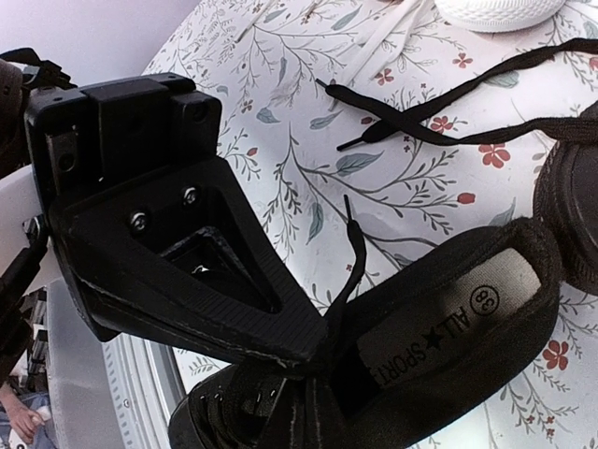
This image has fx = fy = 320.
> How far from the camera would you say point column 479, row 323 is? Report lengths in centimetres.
11.3 centimetres.
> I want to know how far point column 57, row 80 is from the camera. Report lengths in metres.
0.156 metres or so.
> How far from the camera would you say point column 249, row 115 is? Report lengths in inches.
10.6 inches, roughly.
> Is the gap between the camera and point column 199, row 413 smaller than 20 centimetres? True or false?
true
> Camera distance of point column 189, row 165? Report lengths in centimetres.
I'd say 10.6 centimetres.
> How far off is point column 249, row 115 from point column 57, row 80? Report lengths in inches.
My estimate is 6.4 inches.
